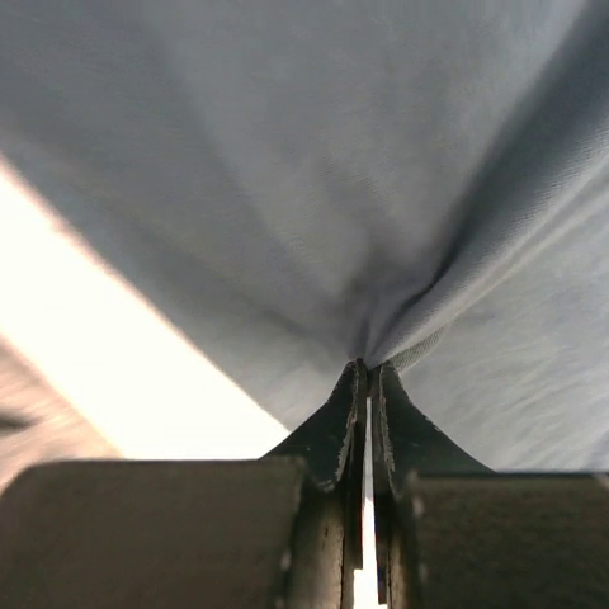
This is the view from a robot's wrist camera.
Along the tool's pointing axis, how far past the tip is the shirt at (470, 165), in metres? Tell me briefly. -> The gripper's remaining advance to be level with the shirt at (470, 165) is 0.031 meters.
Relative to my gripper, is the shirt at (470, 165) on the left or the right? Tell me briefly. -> To line up with the shirt at (470, 165), the gripper must shift right.
